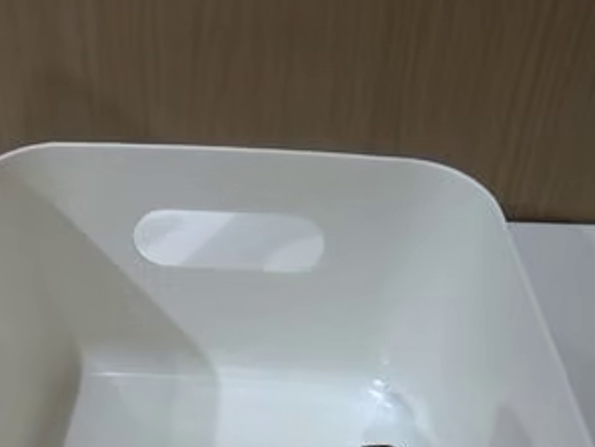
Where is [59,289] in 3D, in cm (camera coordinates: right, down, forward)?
(-10.5, 2.9, 33.6)

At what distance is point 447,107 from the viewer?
43.8 cm

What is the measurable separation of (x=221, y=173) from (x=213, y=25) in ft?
0.404

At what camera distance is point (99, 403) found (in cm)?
34.8

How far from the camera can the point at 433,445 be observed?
334 mm

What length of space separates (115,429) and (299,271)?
10.7cm

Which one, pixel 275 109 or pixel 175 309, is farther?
pixel 275 109

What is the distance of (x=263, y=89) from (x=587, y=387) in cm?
21.6

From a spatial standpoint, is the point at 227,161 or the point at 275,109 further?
the point at 275,109

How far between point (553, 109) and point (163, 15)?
212 millimetres

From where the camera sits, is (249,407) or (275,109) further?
(275,109)

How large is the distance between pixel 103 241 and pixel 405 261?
0.125 metres

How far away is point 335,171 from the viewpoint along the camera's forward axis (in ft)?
1.015

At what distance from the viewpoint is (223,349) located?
1.186 feet

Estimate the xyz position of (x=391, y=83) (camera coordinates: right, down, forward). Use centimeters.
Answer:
(4.8, -7.4, 42.8)

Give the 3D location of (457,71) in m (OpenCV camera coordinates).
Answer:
(0.081, -0.079, 0.424)

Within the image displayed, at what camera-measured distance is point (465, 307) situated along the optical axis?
31.1 centimetres

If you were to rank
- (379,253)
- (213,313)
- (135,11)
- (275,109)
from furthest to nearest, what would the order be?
1. (275,109)
2. (135,11)
3. (213,313)
4. (379,253)

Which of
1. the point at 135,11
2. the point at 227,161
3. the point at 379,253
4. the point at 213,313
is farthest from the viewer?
the point at 135,11

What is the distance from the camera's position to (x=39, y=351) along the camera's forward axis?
1.102ft

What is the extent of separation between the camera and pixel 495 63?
0.423m

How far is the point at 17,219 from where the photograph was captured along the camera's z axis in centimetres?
30.2

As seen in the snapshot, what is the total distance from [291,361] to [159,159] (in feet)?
0.382
